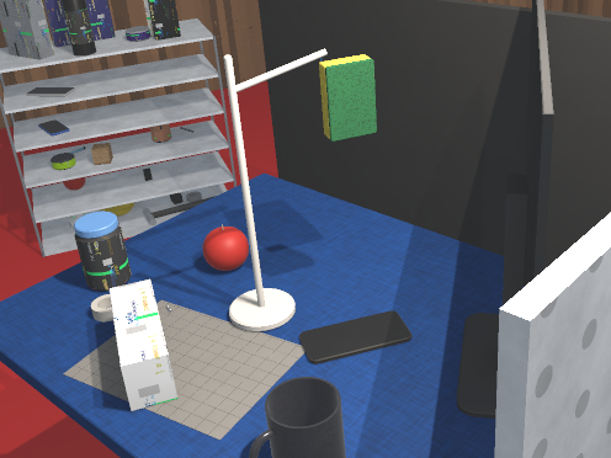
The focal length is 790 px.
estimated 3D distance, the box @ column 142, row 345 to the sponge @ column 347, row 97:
44 cm
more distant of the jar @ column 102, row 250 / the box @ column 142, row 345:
the jar
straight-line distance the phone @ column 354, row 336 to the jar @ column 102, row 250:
45 cm
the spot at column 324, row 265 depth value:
136 cm
